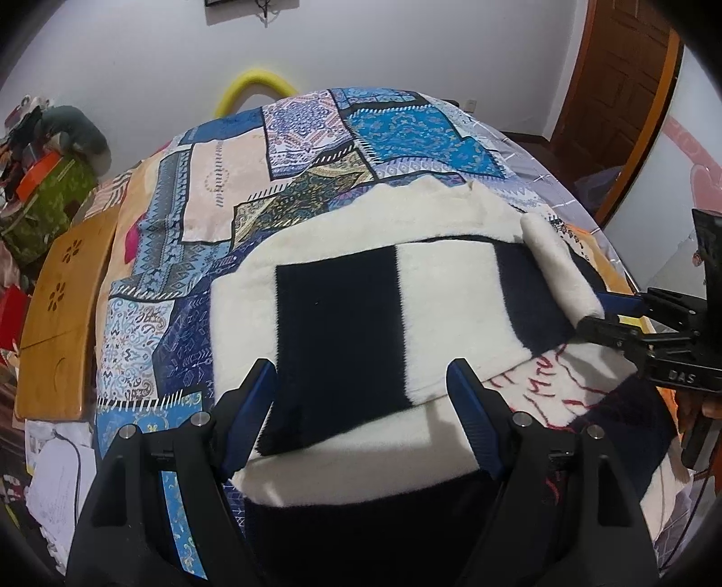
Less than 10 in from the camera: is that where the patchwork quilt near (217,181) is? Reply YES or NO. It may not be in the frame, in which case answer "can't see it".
NO
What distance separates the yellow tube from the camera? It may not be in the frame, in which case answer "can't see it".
36.4 in
